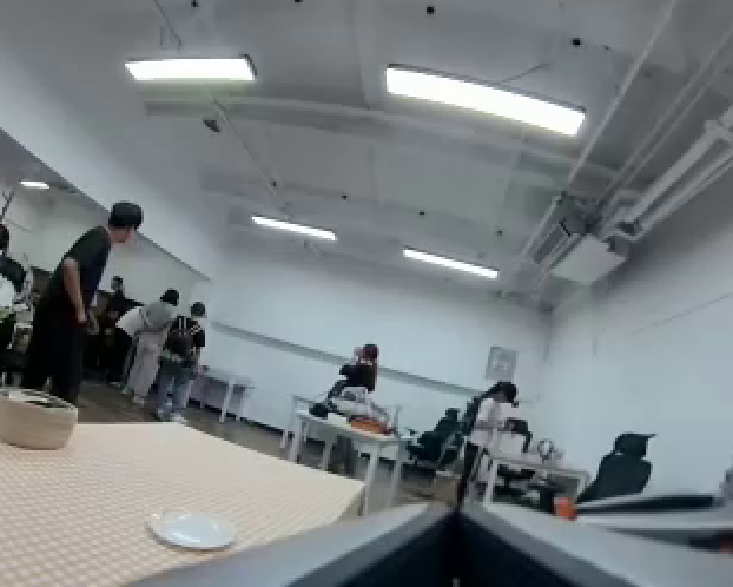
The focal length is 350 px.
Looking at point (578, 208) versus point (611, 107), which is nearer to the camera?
point (611, 107)

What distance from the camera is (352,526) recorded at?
82 mm

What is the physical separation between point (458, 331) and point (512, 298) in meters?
1.047

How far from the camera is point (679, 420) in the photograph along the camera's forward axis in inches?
69.87

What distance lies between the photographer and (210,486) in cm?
79.8

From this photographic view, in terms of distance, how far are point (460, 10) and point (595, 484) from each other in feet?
11.256

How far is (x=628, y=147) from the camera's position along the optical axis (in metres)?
2.523

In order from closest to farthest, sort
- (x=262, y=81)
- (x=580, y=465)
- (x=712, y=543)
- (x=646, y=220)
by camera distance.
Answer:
(x=712, y=543)
(x=646, y=220)
(x=580, y=465)
(x=262, y=81)

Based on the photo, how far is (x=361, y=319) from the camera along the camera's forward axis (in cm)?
552.4

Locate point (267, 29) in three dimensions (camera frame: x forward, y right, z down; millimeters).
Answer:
(2823, -946, -2305)

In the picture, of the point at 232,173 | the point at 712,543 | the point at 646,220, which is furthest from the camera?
the point at 232,173

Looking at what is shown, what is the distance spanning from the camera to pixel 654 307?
8.226ft

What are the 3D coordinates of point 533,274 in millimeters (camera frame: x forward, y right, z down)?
(4729, 2378, -304)

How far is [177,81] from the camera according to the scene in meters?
3.580

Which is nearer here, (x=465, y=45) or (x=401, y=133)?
(x=465, y=45)

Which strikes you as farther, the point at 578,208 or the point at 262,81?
the point at 262,81

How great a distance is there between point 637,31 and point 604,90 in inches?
22.57

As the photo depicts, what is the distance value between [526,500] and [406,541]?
2.980 m

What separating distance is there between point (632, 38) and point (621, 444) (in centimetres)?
274.4

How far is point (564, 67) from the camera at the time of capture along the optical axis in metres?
2.191

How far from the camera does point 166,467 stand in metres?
0.830

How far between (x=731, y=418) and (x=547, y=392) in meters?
3.310

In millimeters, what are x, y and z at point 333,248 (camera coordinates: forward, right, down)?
(5780, -533, -717)
